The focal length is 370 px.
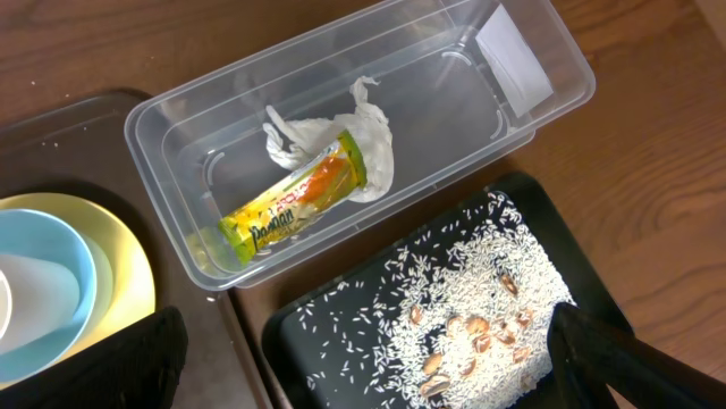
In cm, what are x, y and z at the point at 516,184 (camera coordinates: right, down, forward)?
(15.3, -1.8, 35.7)

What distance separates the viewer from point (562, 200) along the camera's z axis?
0.366 m

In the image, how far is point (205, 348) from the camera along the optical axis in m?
0.309

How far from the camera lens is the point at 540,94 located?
322mm

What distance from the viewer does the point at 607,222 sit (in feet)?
1.205

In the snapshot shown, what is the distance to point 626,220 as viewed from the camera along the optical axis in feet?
1.213

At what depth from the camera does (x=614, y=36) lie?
409 mm

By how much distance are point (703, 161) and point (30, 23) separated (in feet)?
2.281

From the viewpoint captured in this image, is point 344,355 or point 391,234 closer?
point 344,355

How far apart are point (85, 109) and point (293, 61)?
21.0 centimetres

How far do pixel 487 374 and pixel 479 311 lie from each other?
54 mm

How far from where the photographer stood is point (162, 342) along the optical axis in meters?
0.086

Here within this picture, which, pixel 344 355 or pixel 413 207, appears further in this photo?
pixel 413 207

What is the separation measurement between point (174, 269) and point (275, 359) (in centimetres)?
11.7

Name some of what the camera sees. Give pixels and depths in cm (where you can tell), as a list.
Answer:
- snack wrapper (288, 205): 30.8 cm
- clear tub (170, 135)
- black tray (284, 340): 31.6 cm

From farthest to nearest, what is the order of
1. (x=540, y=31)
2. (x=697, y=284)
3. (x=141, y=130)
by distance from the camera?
(x=697, y=284), (x=540, y=31), (x=141, y=130)

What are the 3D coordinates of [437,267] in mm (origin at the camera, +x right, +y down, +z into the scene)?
(71, 59, 339)

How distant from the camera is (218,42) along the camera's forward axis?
0.361 meters
